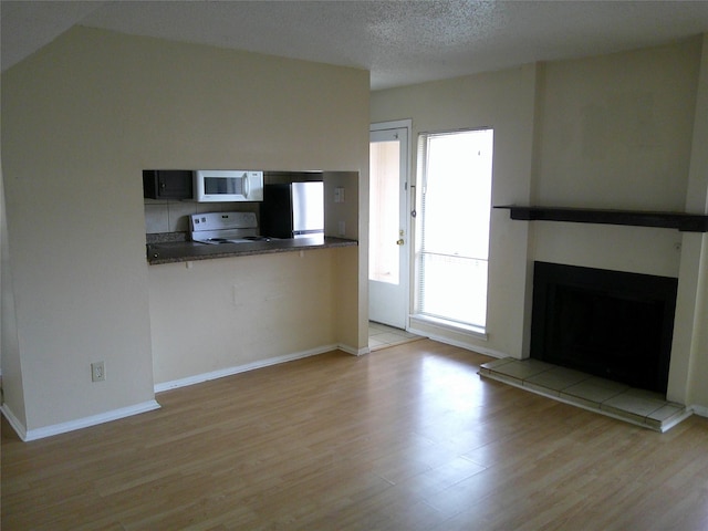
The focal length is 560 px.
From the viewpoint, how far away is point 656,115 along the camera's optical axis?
12.5 ft

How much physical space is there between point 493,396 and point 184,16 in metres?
3.20

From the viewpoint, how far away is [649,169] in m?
3.88

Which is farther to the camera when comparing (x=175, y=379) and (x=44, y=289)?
(x=175, y=379)

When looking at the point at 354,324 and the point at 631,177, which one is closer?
the point at 631,177

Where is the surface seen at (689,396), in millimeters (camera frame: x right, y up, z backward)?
(2252, -879, -3732)

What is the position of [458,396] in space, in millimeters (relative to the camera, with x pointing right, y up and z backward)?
(761, -954, -4051)

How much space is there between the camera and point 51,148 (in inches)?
127

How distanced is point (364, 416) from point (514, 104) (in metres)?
2.77

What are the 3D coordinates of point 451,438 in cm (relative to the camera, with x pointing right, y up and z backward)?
(60, -105, -339)

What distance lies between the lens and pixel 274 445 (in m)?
3.31

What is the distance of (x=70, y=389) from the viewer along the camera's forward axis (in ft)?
11.3

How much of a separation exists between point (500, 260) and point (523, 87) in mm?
1425

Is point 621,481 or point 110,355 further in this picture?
point 110,355

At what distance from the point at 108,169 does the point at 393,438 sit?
2.40 meters

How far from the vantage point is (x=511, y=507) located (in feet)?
8.76

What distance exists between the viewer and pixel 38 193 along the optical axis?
10.5ft

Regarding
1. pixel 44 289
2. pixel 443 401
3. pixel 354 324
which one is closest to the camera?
pixel 44 289

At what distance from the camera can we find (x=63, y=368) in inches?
134

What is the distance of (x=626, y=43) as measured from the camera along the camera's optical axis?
372cm

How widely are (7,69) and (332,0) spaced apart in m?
1.74

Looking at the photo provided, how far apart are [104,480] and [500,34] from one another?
11.4ft

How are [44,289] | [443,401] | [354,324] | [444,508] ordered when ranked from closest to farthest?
[444,508] → [44,289] → [443,401] → [354,324]
